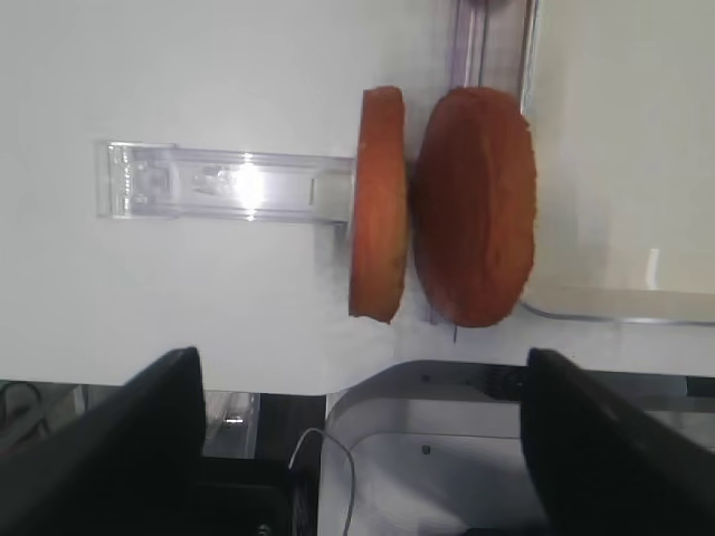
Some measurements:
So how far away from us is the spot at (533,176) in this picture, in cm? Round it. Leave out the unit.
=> 18
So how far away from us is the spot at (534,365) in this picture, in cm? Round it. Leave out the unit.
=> 11
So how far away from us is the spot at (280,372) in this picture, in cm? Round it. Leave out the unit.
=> 29
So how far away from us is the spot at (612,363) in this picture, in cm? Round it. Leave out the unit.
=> 29
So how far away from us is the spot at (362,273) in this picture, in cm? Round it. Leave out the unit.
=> 18
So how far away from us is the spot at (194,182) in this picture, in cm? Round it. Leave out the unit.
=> 27
